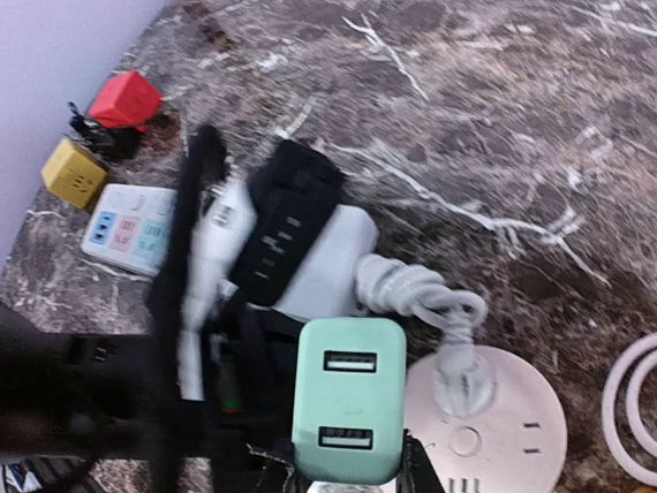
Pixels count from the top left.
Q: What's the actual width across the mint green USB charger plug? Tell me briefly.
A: Something like 2.5 cm.
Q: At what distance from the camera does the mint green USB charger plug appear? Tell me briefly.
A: Maybe 8.5 cm.
